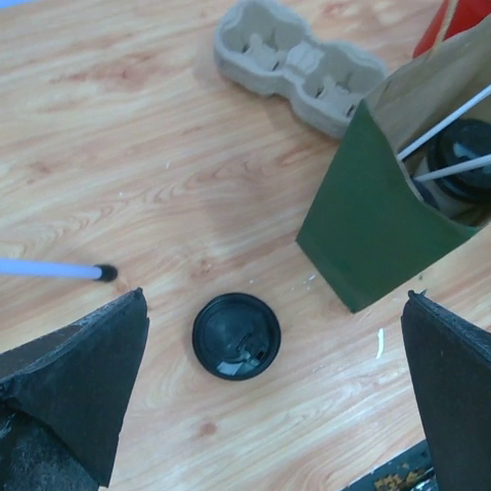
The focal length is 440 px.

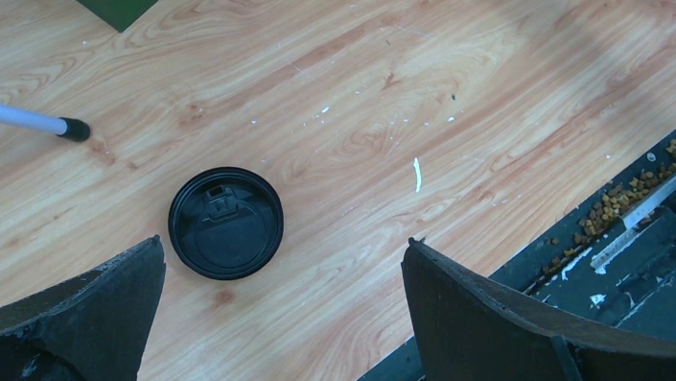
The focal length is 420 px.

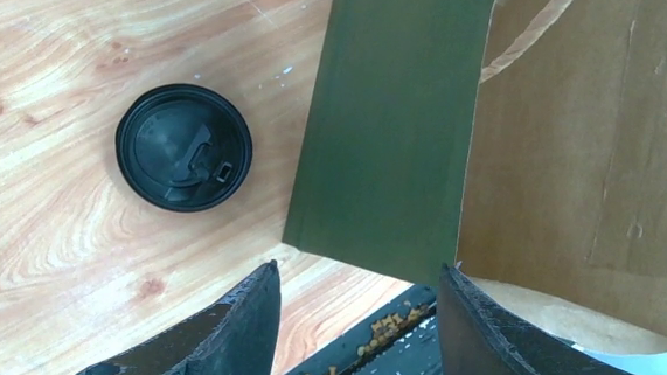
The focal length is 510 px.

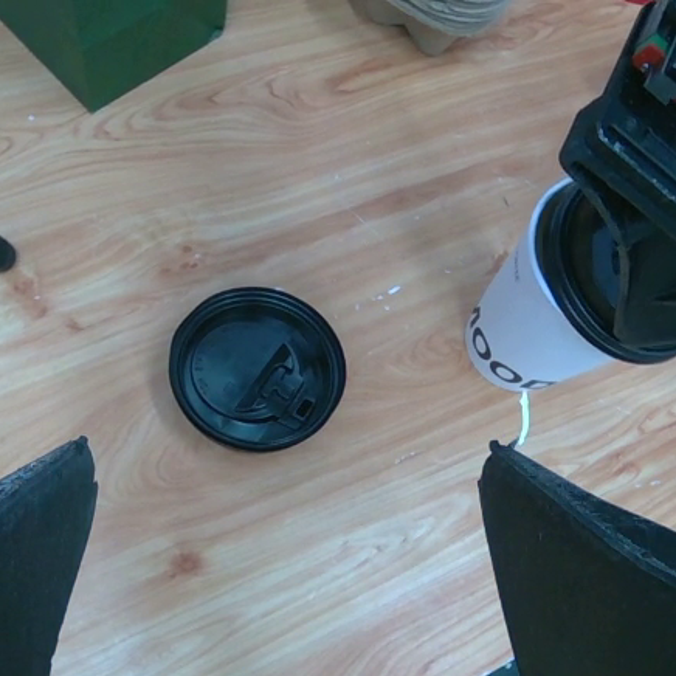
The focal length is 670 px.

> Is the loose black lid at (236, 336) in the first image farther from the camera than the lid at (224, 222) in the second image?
Yes.
